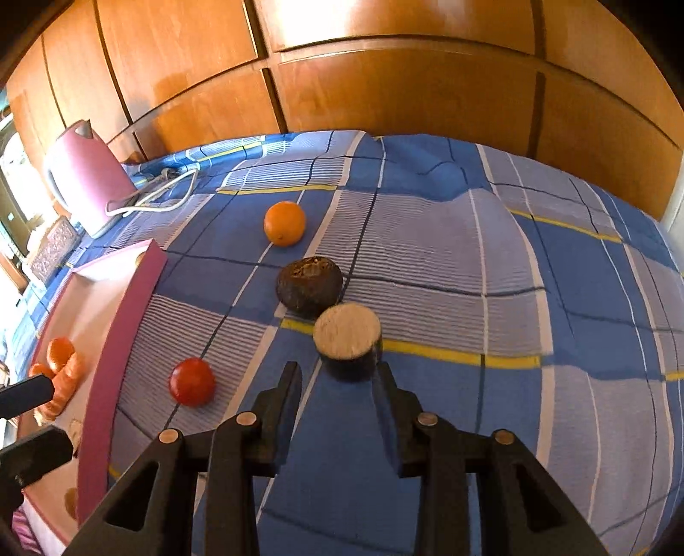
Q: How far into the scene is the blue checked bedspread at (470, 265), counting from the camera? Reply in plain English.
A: I'd estimate 17.3 centimeters.
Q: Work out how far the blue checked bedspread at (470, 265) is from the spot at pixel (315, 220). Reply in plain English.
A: Roughly 14.0 centimeters.
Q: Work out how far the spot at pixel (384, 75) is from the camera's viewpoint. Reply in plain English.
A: 25.6 centimeters.
